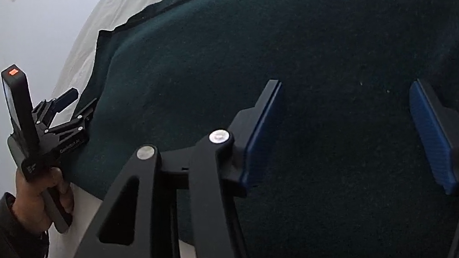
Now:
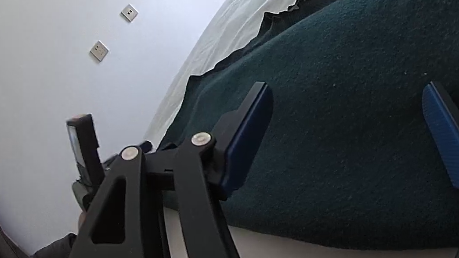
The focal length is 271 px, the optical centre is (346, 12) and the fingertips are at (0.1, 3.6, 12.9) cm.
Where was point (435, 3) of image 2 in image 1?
[403, 9]
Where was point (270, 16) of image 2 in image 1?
out of view
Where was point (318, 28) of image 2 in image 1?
[253, 3]
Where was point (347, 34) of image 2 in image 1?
[289, 18]
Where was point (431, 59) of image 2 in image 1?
[397, 77]
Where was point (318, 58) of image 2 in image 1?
[252, 42]
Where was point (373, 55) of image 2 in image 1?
[321, 52]
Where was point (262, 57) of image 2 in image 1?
[182, 23]
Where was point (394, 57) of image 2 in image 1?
[348, 61]
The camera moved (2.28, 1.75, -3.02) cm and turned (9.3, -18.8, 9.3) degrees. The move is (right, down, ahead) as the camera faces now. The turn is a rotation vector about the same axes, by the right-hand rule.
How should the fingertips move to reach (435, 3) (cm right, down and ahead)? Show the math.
Same point in image 1: (403, 9)
Lens distortion: small
Corrected for the turn = (403, 9) rotated by (-9.3, 18.8, -9.3) degrees = (510, 38)
Parallax in x = 510 − 435 = 75 px
Pixels from centre = 510 − 346 = 164 px
Depth = (focal length × move right − pixels from centre × move ahead) / parallax = (271 × 2.28 − 164 × (-3.02)) / 75 = (617.88 − (-495.28)) / 75 = 1113.16 / 75 = 14.8 cm
Right of the camera ≈ 5.1 cm
Down from the camera ≈ -0.5 cm
From the fingertips = (right, down, depth) − fingertips = (5.1, -0.5, 14.8) − (0.1, 3.6, 12.9) = (5.0, -4.1, 1.9) cm
Between the fingers? no
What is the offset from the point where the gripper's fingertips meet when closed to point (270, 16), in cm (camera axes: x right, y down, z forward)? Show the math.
Same point in image 1: out of view, so can't triangulate
Depth by eye ≈ 36.4 cm
Right of the camera ≈ -10.5 cm
Down from the camera ≈ 0.6 cm
From the fingertips = (right, down, depth) − fingertips = (-10.5, 0.6, 36.4) − (0.1, 3.6, 12.9) = (-10.6, -3.0, 23.5) cm
Between the fingers? no
